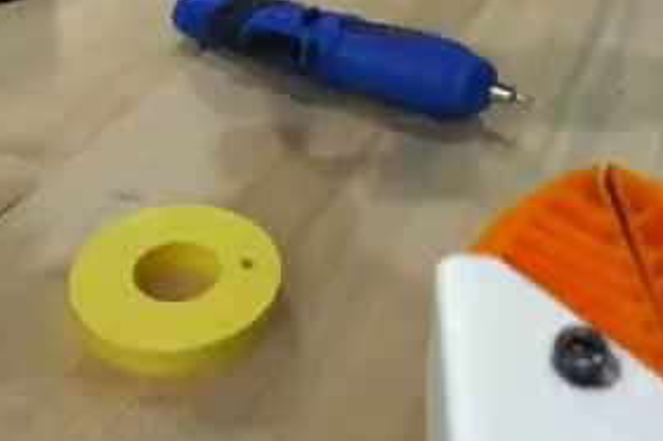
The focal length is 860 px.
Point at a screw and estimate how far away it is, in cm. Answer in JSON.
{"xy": [583, 361], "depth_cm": 11.0}
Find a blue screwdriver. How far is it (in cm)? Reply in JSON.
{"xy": [390, 62], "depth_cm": 48.9}
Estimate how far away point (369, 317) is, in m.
0.377
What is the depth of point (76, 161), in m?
0.446
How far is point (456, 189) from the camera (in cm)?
45.6
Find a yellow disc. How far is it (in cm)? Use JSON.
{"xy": [159, 333], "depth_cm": 33.9}
